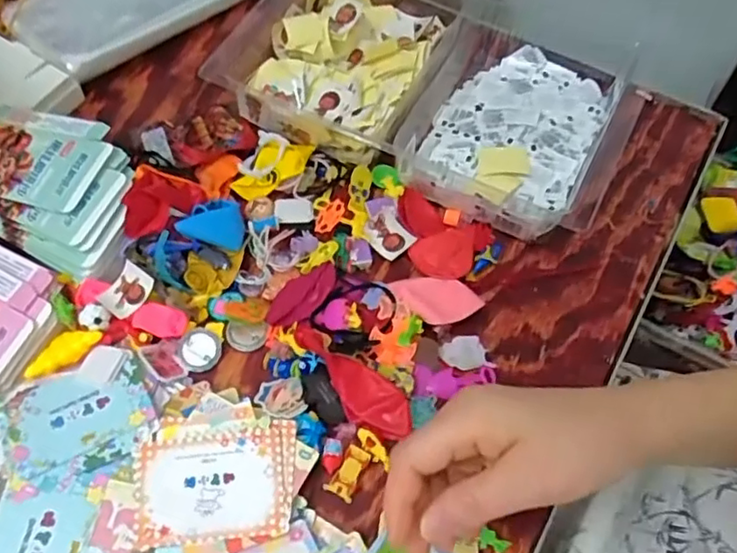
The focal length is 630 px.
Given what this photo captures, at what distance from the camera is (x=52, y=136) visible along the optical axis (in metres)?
0.47

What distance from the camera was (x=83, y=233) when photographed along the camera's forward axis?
430mm

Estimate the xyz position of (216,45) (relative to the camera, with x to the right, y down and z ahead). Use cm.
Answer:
(-14.6, -22.1, 60.3)

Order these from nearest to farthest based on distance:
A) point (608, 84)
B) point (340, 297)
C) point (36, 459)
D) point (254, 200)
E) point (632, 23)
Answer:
point (36, 459)
point (340, 297)
point (254, 200)
point (608, 84)
point (632, 23)

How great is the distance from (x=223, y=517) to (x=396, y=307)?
18.2 centimetres

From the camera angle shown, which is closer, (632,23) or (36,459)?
(36,459)

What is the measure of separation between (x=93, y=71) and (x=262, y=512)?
40.3 centimetres

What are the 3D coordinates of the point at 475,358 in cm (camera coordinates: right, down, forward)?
(7.5, 5.8, 44.4)

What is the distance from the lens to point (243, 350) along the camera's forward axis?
0.45 metres

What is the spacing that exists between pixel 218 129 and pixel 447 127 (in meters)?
0.20

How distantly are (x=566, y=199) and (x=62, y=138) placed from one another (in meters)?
0.39

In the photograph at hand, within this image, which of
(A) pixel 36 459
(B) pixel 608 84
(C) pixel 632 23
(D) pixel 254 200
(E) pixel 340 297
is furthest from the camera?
(C) pixel 632 23

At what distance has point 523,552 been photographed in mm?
385

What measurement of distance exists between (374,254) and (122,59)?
0.29m

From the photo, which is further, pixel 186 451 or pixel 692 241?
pixel 692 241

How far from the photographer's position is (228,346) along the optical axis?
44.9 centimetres

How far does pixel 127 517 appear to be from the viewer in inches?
14.45

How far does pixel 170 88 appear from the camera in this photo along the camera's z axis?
572 mm

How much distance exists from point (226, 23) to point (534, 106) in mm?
305

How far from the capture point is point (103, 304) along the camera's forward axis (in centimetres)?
44.5

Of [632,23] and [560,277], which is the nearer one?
[560,277]

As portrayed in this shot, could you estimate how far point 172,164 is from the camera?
0.50 meters

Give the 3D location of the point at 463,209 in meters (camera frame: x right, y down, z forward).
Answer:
(0.075, -0.053, 0.501)
